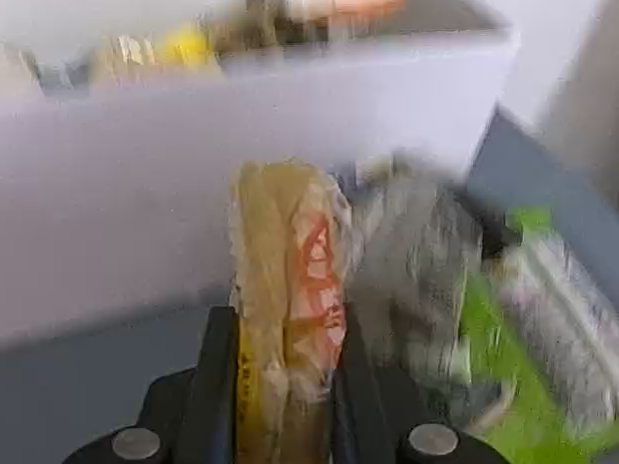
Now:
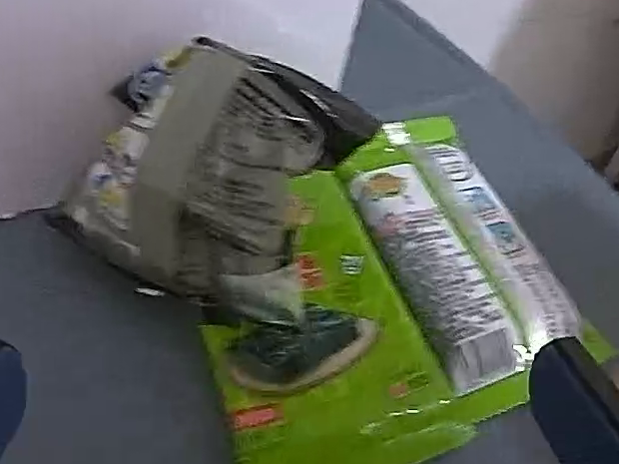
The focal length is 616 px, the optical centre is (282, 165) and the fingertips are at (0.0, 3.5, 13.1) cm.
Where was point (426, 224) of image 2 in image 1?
[540, 301]
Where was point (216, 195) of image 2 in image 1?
[415, 291]
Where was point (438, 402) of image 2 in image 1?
[564, 442]
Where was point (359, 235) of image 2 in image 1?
[493, 312]
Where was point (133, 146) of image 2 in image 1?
[352, 256]
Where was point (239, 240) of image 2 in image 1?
[428, 325]
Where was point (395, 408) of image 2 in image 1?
[535, 447]
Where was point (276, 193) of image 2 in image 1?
[459, 288]
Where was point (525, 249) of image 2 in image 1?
[614, 321]
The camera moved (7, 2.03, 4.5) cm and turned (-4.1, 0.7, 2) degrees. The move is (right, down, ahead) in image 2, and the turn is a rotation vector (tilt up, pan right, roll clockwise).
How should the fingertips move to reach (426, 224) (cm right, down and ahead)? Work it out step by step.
In image 1: (540, 301)
Lens distortion: too large to triangulate
Estimated depth ≈ 24.9 cm
Right of the camera ≈ 6.0 cm
Down from the camera ≈ 2.4 cm
From the fingertips = (right, down, depth) − fingertips = (6.0, 2.4, 24.9) − (0.0, 3.5, 13.1) = (6.0, -1.1, 11.8) cm
Between the fingers? no
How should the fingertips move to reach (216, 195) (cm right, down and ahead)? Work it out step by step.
In image 1: (415, 291)
Lens distortion: small
Corrected for the turn = (415, 291) rotated by (4.1, -0.7, -2) degrees = (409, 241)
Shift in x = 409 − 216 = 193 px
Pixels from centre = 409 − 282 = 127 px
Depth = (focal length × move right − pixels from centre × move ahead) / shift = (616 × 7 − 127 × 4.5) / 193 = (4312 − 571.5) / 193 = 3740.5 / 193 = 19.4 cm
Right of the camera = (x − centre x) × depth / focal length = (216 − 282) × 19.4 / 616 = -2.1 cm
Down from the camera = (y − centre y) × depth / focal length = (195 − 165) × 19.4 / 616 = 0.9 cm
From the fingertips = (right, down, depth) − fingertips = (-2.1, 0.9, 19.4) − (0.0, 3.5, 13.1) = (-2.1, -2.6, 6.3) cm
Between the fingers? no
